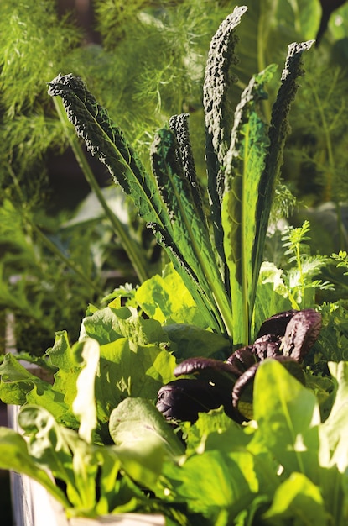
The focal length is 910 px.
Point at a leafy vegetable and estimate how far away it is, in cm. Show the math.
Pixel: (182, 183)
Endpoints: (220, 27), (235, 342)
Size in pixels = √((235 − 220)² + (342 − 27)²) = 315 px
Physical size ≈ 26.4 cm
Distance = focal length × physical size / size in pixels = 910 × 26.4 / 315 = 76.3 cm
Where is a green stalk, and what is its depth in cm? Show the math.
Pixel: (100, 196)
Endpoints: (53, 98), (145, 280)
Size in pixels = √((145 − 53)² + (280 − 98)²) = 204 px
Physical size ≈ 26.2 cm
Distance = focal length × physical size / size in pixels = 910 × 26.2 / 204 = 116.9 cm
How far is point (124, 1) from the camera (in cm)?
128.8
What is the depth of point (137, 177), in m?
0.780
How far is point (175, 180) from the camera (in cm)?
76.0
